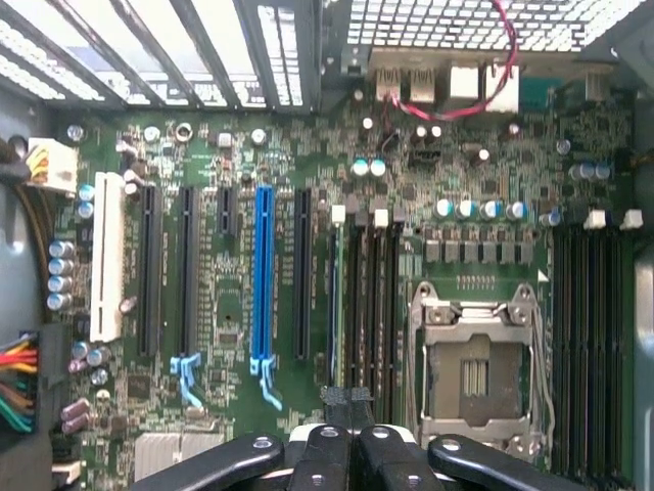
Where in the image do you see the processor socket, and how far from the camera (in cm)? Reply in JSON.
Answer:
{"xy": [478, 374], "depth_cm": 21.9}

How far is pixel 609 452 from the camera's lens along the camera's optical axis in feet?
0.718

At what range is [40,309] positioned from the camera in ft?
0.702

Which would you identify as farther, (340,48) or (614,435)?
(614,435)

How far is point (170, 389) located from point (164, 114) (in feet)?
0.494

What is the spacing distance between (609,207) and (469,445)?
19.7cm

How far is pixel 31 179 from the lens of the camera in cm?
18.5

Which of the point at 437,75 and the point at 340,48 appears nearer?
the point at 340,48

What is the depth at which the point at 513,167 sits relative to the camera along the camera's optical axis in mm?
225

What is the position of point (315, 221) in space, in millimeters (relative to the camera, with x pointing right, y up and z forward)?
(-6, 16, 221)

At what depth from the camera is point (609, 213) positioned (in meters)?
0.208

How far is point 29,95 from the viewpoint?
199 mm

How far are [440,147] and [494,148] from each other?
0.031 meters

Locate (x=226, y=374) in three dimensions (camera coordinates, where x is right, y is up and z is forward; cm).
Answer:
(-5.4, -6.8, 21.8)

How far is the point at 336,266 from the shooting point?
0.198 m

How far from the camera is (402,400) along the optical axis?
217 millimetres

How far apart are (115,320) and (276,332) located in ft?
0.276

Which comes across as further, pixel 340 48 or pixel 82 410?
pixel 82 410
